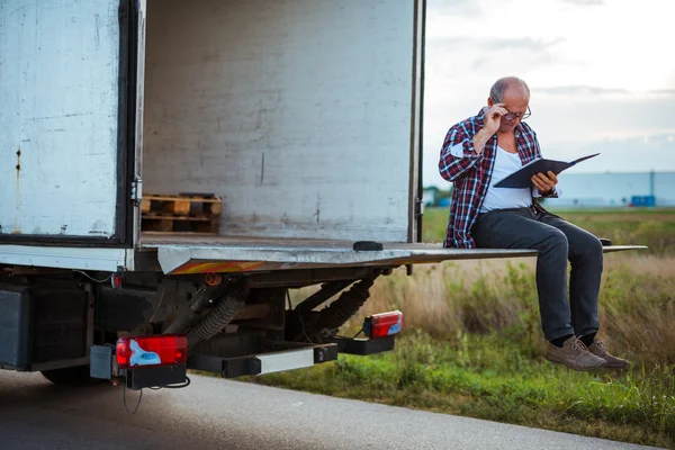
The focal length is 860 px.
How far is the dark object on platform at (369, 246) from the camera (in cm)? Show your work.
Edges: (352, 246), (383, 245)
True span ~ 14.8 cm
Span in the image = sqrt((383 - 352)**2 + (246 - 245)**2) = 31 px
Depth = focal length * true span / span in the image = 860 * 14.8 / 31 = 410.6 cm
